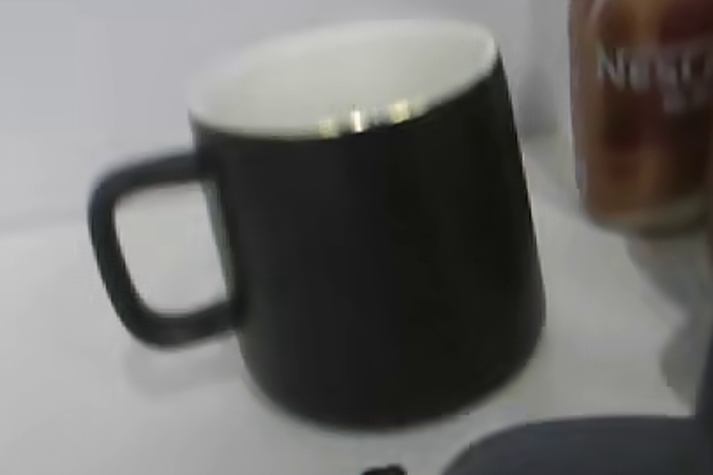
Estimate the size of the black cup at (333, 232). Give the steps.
Actual size ≈ 11.2 cm
Opposite edges: (103, 276), (526, 196)
Apparent size = √((526 − 103)² + (276 − 196)²) = 430 px
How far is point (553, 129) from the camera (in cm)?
38.5
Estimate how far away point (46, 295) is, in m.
0.324
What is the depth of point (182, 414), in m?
0.247
